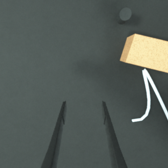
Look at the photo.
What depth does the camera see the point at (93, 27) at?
241 mm
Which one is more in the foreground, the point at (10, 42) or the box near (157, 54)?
the box near (157, 54)
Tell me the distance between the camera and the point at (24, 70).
282 mm
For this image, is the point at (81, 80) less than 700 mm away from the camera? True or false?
true
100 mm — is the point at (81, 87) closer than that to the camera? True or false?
false
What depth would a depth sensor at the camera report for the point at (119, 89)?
271 mm
